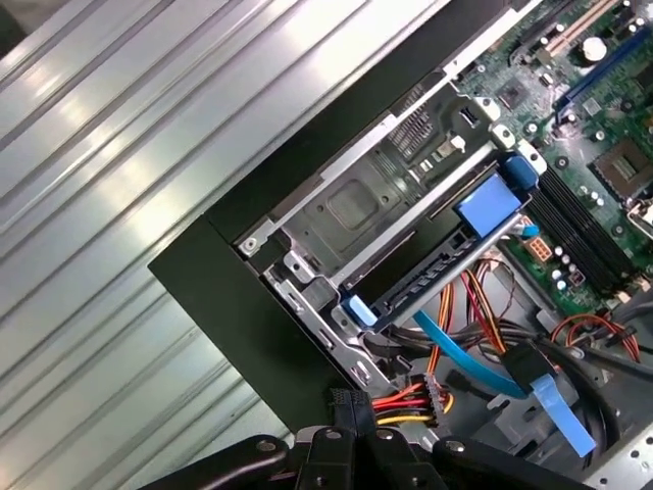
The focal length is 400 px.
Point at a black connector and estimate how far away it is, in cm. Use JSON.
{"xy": [526, 364], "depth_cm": 14.9}
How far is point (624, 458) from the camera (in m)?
0.197
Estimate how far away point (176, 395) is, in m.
0.362
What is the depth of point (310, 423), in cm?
18.6
